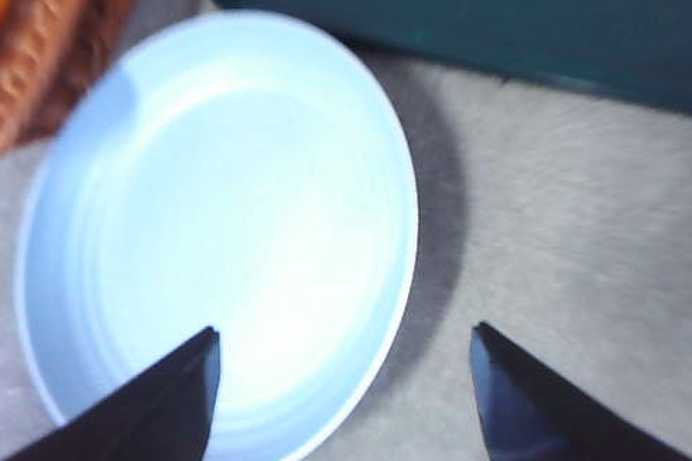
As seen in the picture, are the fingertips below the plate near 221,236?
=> Yes.
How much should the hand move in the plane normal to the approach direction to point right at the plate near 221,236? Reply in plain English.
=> The alignment correction needed for the plate near 221,236 in the tool frame is 5.7 cm to the left and 5.3 cm down.
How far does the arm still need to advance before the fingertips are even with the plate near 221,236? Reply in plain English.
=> The forward offset of the plate near 221,236 from the gripper's fingertips along the approach axis is 16.1 cm.
